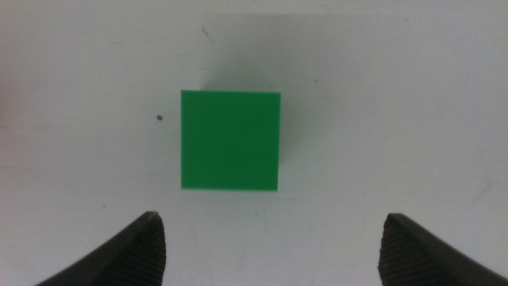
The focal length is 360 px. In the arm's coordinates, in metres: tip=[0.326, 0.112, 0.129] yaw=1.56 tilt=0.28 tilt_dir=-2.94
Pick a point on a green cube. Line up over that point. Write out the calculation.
Green cube: at (230, 140)
Going straight down, the gripper lands at: (275, 193)
Error right in the image ≈ -0.022 m
Error up in the image ≈ 0.028 m
Image right, in the arm's axes = (cos(yaw), sin(yaw)) = (cos(1.56), sin(1.56)) = (0.011, 1.000)
Image up, in the arm's axes = (-sin(yaw), cos(yaw)) = (-1.000, 0.011)
Move = error right × image right + error up × image up = -0.022 × (0.011, 1.000) + 0.028 × (-1.000, 0.011) = (-0.028, -0.022) m
Target = tip + move = (0.326, 0.112) + (-0.028, -0.022) = (0.298, 0.090) m
Distance to move = √((-0.028)² + (-0.022)²) = 0.036 m
Lined up before the move (within 0.02 m)? 0.036 ≥ 0.02, so no
